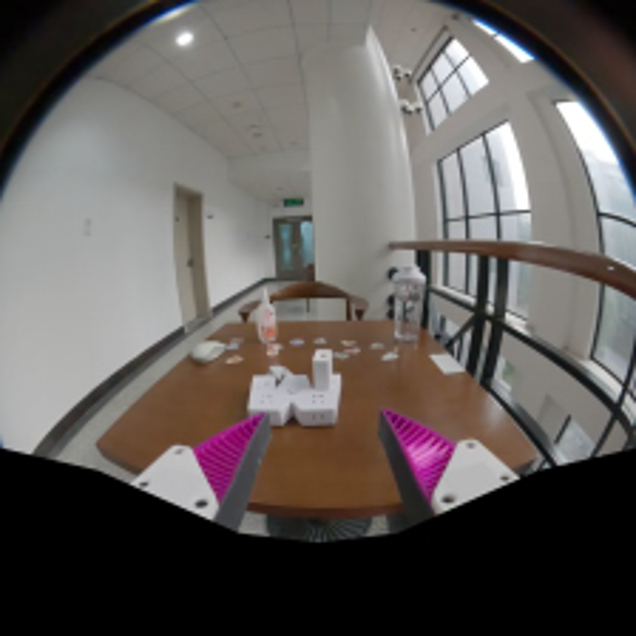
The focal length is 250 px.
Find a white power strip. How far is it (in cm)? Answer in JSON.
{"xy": [282, 396], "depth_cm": 37.6}
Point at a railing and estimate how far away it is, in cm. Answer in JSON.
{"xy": [475, 362], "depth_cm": 67.8}
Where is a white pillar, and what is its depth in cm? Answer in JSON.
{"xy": [362, 163], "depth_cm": 148.8}
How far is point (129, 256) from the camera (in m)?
1.918
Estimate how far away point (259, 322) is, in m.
0.672
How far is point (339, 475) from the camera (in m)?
0.254
